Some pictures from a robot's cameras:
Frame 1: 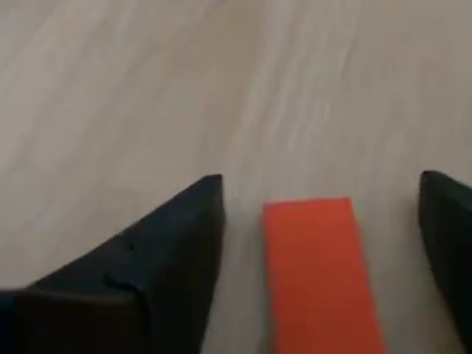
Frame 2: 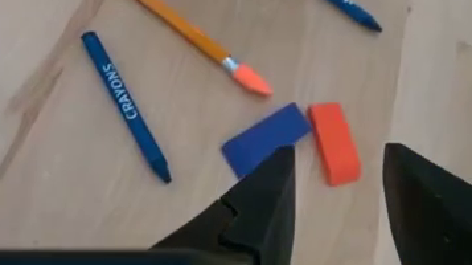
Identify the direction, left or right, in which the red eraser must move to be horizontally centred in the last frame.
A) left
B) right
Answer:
A)
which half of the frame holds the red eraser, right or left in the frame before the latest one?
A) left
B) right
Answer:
B)
